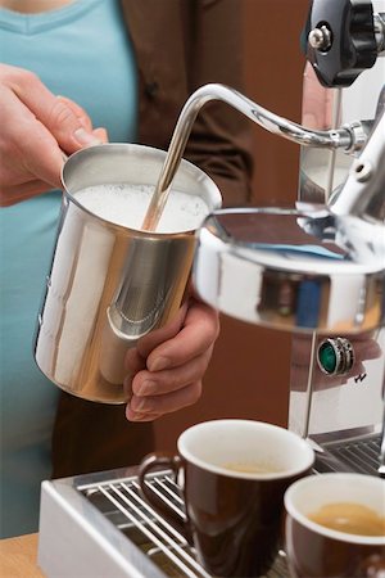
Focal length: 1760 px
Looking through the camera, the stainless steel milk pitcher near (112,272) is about 85.5 cm away.
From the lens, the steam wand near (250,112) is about 78.7 cm away.
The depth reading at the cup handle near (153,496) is 81.4 cm.
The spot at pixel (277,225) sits 72.6 cm from the camera.
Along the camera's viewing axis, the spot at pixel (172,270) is 86.5 cm out.
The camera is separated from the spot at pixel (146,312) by 87.8 cm.
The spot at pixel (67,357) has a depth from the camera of 89.3 cm.
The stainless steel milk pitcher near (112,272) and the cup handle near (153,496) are 11.3 cm apart.
